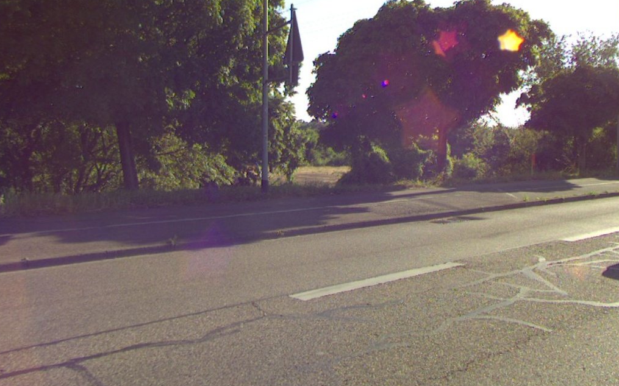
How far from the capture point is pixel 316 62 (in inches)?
694

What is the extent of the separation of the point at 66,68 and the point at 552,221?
378 inches

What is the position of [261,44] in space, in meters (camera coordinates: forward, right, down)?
(13.77, -1.12, -3.31)

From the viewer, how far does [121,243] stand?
8.22 meters

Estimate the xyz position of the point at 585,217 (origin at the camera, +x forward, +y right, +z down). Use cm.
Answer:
(1261, 555, 46)

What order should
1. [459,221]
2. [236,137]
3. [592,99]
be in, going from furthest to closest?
[592,99] > [236,137] > [459,221]

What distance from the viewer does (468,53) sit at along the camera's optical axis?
653 inches

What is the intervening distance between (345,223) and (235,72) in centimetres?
527

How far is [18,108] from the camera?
428 inches

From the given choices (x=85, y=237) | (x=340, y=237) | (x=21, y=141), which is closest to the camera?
(x=85, y=237)

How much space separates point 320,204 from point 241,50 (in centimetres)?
432

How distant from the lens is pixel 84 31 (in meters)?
10.7

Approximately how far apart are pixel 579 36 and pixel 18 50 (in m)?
31.7

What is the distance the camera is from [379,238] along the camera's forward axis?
9.61m

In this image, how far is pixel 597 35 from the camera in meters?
34.2

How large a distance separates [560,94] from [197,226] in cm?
2055

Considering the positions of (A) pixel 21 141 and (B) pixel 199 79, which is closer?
(B) pixel 199 79

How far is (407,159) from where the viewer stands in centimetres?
4516

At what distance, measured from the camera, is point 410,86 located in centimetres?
1758

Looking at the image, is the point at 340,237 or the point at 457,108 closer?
the point at 340,237

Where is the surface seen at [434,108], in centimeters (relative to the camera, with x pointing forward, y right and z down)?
(1841, 377, -249)

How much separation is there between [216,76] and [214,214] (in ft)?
12.2
